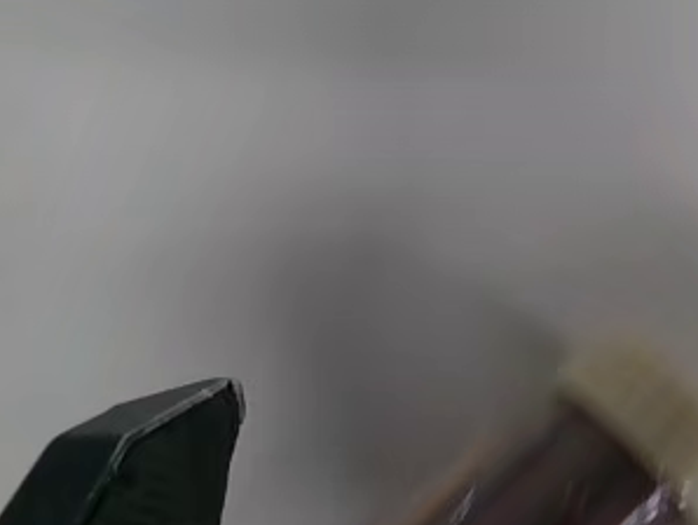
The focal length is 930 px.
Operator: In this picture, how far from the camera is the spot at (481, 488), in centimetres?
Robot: 12.6
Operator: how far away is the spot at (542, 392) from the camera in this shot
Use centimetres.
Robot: 14.3
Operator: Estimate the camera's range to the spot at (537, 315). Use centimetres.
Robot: 14.7
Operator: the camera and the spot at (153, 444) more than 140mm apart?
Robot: Nope
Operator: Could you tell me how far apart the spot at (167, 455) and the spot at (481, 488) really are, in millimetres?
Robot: 58
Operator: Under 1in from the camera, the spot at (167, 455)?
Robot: Nope
